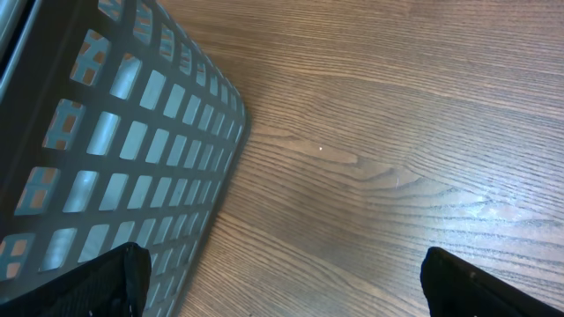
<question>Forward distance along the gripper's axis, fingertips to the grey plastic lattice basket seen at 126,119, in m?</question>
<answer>0.100 meters</answer>
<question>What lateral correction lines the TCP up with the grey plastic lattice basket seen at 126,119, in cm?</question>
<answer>left by 9.7 centimeters</answer>
